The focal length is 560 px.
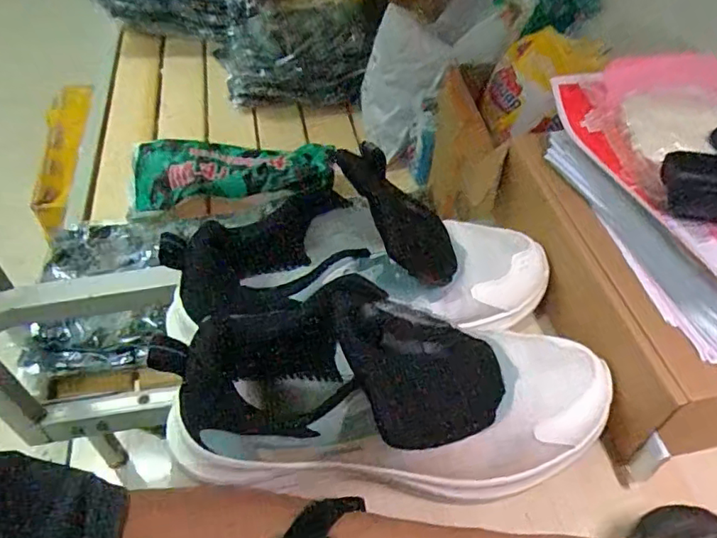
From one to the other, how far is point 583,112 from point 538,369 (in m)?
0.216

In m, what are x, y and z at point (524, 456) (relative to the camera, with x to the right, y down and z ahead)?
(0.100, 0.113, 0.335)

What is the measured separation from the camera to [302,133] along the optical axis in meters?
1.260

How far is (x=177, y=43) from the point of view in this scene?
139.6 cm

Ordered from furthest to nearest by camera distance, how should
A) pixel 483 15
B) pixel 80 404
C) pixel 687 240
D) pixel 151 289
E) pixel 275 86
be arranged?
pixel 275 86 → pixel 483 15 → pixel 80 404 → pixel 151 289 → pixel 687 240

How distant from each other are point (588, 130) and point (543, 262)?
0.366 ft

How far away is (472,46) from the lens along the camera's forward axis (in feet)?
3.353

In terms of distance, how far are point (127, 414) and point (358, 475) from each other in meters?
0.510

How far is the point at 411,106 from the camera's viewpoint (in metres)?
1.033

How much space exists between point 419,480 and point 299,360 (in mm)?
107

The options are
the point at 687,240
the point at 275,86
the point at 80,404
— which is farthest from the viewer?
the point at 275,86

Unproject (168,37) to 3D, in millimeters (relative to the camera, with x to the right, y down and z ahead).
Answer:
(-493, -602, 1447)

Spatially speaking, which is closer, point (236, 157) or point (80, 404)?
point (80, 404)

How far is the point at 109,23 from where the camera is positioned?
4.833 feet

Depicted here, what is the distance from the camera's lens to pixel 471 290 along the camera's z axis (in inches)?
15.84

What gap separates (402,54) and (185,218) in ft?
1.611

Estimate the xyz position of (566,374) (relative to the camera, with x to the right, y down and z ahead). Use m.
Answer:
(0.130, 0.066, 0.348)

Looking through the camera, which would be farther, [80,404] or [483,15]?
[483,15]

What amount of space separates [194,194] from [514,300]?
2.308 feet

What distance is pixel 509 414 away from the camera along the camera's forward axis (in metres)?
0.330

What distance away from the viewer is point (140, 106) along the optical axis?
5.065 ft

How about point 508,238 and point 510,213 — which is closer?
point 508,238

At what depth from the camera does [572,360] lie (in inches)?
13.92
